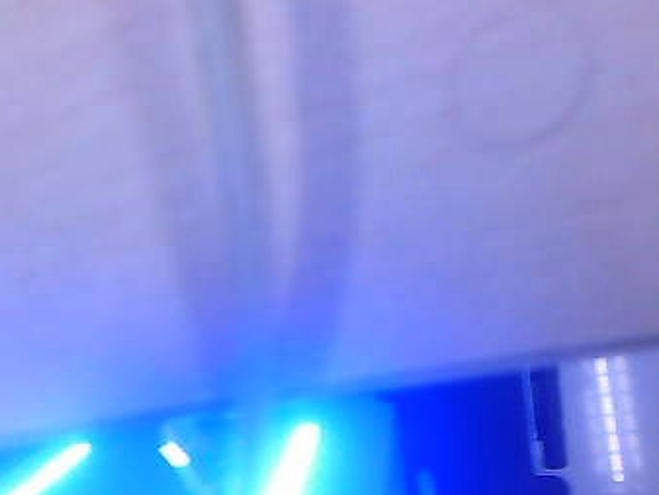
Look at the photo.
<question>Depth reading at pixel x=564, y=253 in centimeters?</question>
<answer>7.4 cm</answer>
<question>Pixel x=427, y=357 to pixel x=640, y=96, how far in centimeters?</question>
<answer>2.7 cm</answer>
<question>Check: pixel x=640, y=96 nearer than 3 cm to camera? (yes/no)</question>
<answer>no</answer>
<question>Depth of pixel x=407, y=360 from the viewer in centimeters?</question>
<answer>7.9 cm</answer>
<question>Is distance camera to pixel x=601, y=476 smaller than 67 cm? (yes/no)</question>
<answer>no</answer>
